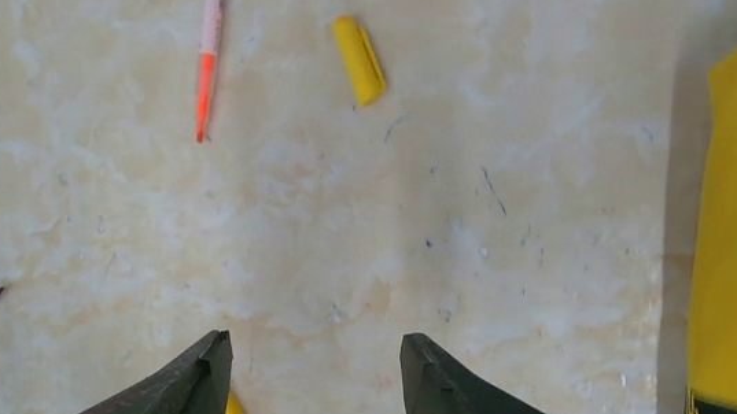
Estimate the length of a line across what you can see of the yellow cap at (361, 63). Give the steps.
Actual size: about 4.3 cm
Edges: (345, 15), (375, 102)
Apparent size = sqrt((375 - 345)^2 + (102 - 15)^2) = 92 px
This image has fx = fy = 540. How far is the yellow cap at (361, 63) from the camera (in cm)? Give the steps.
Depth = focal length * actual size / apparent size = 540 * 4.3 / 92 = 25.2 cm
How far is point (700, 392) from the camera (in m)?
0.203
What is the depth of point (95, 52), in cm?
30.7
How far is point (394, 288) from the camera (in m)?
0.270
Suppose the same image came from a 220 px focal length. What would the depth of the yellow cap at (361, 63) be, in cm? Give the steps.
Depth = focal length * actual size / apparent size = 220 * 4.3 / 92 = 10.3 cm
